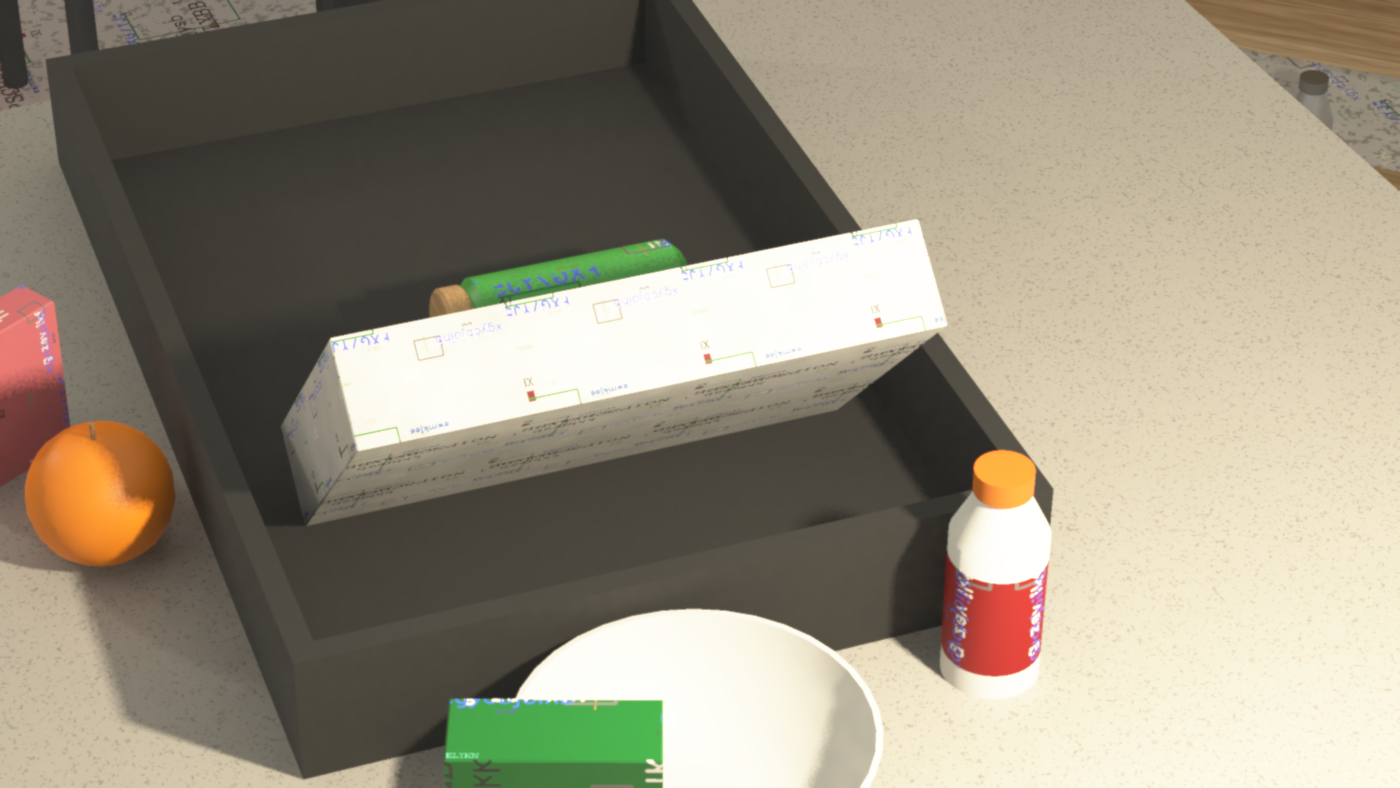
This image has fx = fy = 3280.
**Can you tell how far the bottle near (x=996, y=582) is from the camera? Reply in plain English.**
From where the picture was taken, the bottle near (x=996, y=582) is about 1.61 m away.

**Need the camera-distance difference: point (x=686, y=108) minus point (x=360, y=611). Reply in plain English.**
Measured from the camera, point (x=686, y=108) sits behind point (x=360, y=611) by 0.39 m.

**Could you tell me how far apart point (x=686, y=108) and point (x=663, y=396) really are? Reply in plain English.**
Measured in 3D, the distance from point (x=686, y=108) to point (x=663, y=396) is 0.48 m.

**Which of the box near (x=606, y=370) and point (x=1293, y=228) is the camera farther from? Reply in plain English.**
Of the box near (x=606, y=370) and point (x=1293, y=228), the one with the larger depth is point (x=1293, y=228).

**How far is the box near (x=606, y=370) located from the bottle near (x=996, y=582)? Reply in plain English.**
distance from the box near (x=606, y=370) to the bottle near (x=996, y=582) is roughly 0.22 m

